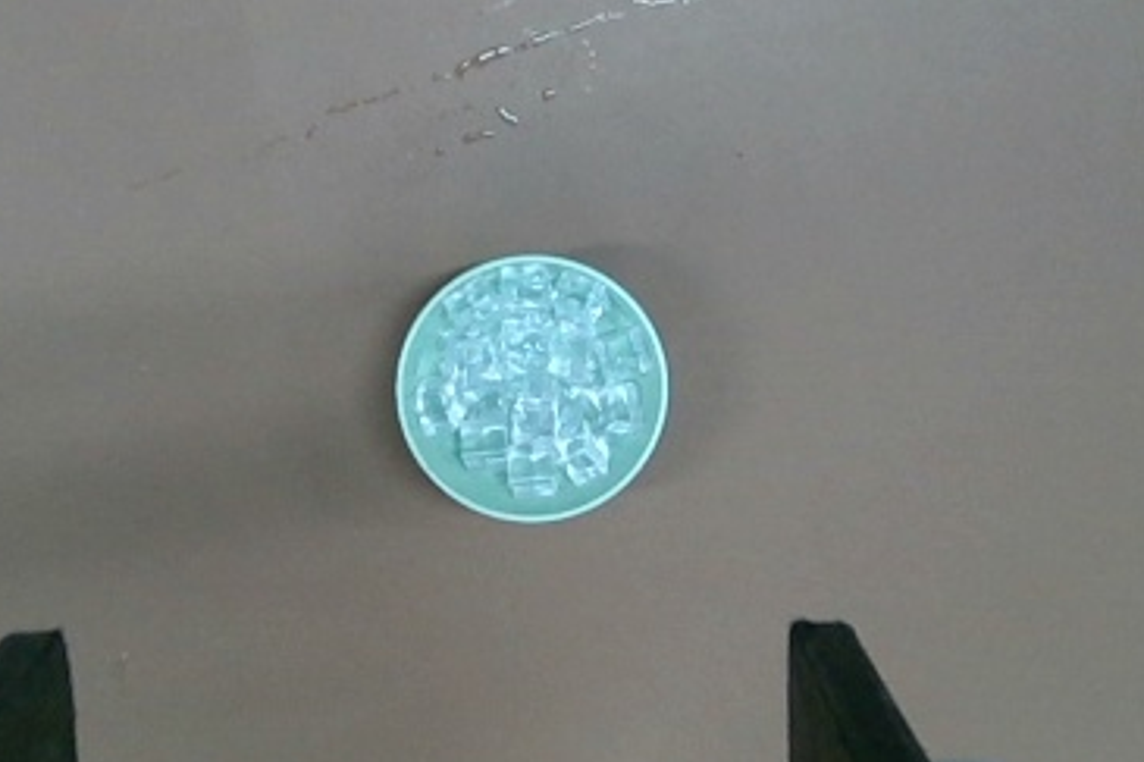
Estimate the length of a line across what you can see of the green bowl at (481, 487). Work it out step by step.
Physical span ≈ 13.6 cm
Edges: (396, 388), (669, 388)
Span in the image = 669 - 396 = 273 px
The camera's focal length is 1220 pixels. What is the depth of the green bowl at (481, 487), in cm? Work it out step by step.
Depth = focal length * physical span / span in the image = 1220 * 13.6 / 273 = 60.8 cm
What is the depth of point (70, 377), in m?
0.651
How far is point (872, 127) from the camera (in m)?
0.642
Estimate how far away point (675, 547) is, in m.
0.663
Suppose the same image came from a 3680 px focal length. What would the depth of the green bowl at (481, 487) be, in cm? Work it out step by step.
Depth = focal length * physical span / span in the image = 3680 * 13.6 / 273 = 183.3 cm
